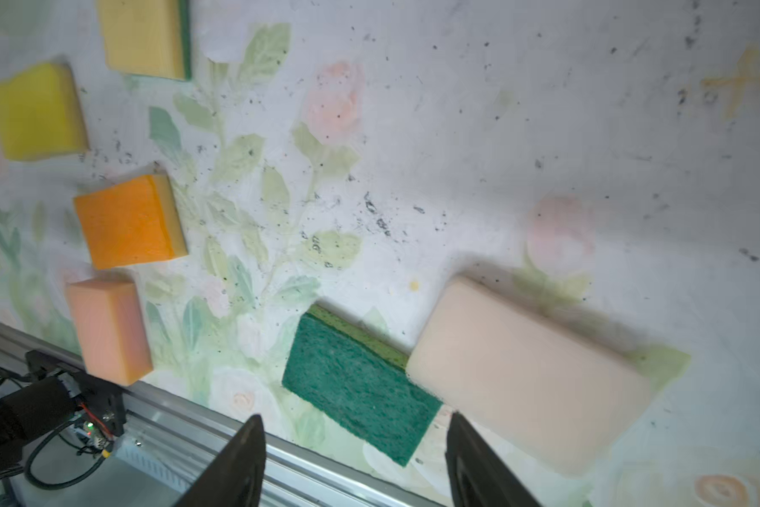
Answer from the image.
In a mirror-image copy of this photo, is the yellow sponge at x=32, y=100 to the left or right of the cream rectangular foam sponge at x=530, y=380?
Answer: right
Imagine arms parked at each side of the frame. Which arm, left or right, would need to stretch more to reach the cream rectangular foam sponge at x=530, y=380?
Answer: left
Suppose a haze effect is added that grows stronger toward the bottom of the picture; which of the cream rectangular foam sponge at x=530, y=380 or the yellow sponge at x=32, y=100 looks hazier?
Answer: the cream rectangular foam sponge
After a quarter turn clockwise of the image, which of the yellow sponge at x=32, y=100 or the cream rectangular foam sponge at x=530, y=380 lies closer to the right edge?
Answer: the yellow sponge
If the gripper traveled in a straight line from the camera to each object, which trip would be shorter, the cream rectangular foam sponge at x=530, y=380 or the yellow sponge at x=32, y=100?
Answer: the cream rectangular foam sponge
